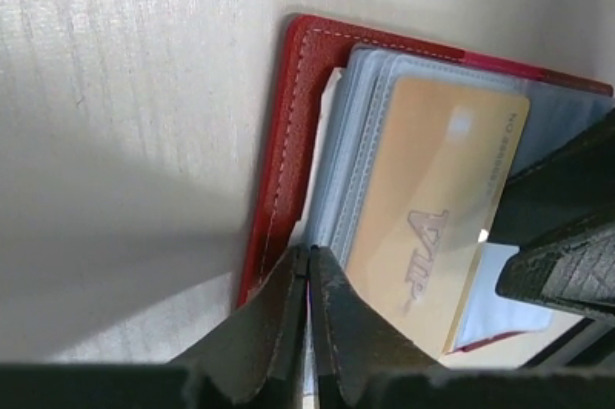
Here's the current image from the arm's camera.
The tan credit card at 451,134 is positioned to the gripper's right.
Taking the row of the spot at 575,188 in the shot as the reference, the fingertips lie below it.
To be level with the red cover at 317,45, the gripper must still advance 29 mm.
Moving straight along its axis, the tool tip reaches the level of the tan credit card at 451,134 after 32 mm.
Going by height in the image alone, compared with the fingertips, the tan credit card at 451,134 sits higher.
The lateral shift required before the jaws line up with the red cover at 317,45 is 3 mm to the right.
